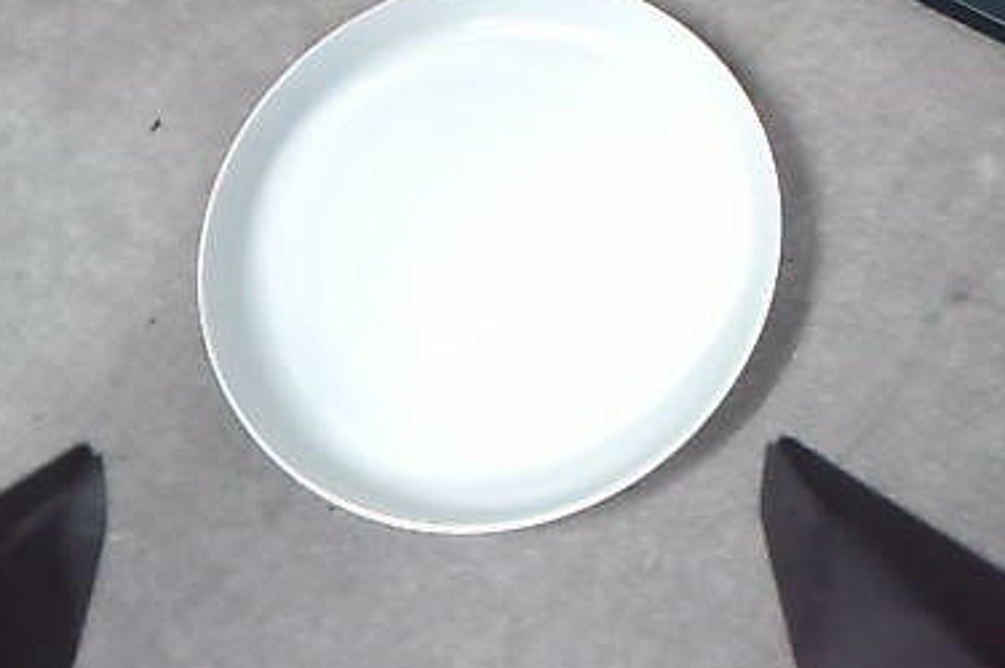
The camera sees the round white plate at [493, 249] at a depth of 38.5 centimetres.
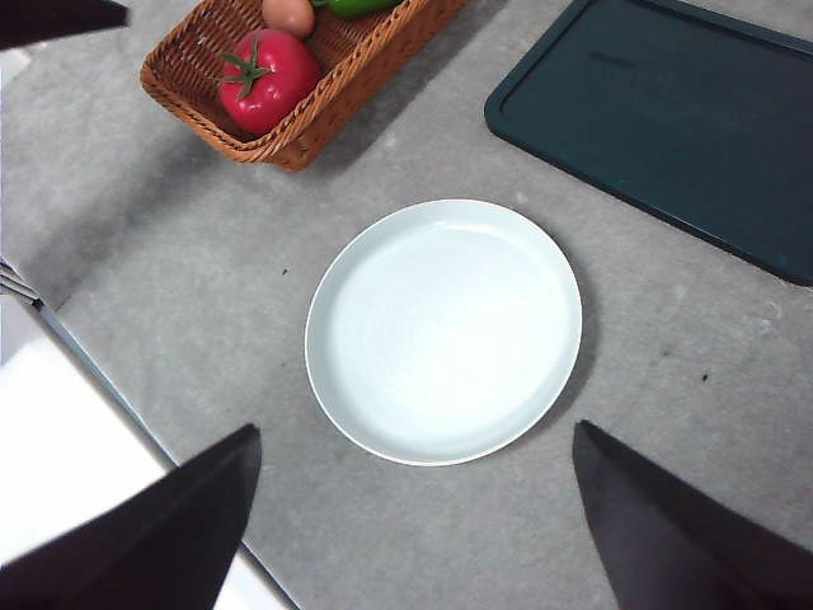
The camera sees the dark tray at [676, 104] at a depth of 40.3 centimetres.
